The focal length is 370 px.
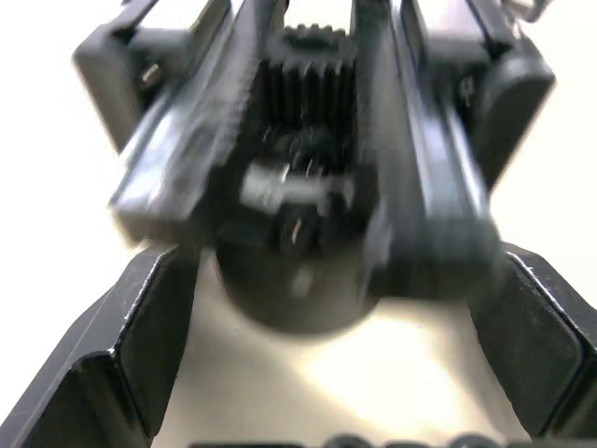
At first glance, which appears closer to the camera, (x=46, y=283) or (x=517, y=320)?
(x=517, y=320)

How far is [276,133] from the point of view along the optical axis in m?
0.065

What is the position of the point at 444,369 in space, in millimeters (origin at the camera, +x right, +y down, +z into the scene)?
(34, 34, 86)

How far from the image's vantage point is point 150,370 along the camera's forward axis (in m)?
0.067

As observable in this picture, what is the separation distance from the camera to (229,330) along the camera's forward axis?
92mm

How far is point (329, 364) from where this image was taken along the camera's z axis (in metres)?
0.086

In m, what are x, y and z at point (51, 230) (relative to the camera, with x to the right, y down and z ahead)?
(-0.074, 0.002, 0.110)

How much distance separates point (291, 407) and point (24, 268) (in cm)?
8.2

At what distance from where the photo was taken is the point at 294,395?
82 millimetres

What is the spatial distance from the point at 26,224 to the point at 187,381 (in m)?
0.074

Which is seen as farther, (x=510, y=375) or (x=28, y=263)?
(x=28, y=263)

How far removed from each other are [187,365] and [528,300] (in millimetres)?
74

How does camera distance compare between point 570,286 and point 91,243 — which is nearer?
point 570,286

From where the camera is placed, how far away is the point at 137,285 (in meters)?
0.069

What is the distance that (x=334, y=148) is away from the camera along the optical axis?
63 millimetres

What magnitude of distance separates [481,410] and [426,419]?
0.013 metres

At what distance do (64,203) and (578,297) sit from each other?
13.8 cm

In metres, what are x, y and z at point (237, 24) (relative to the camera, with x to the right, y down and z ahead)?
(-0.011, -0.034, 0.064)

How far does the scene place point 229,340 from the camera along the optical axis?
90 mm

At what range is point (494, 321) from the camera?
0.079 metres

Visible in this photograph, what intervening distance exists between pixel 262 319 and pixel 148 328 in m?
0.027
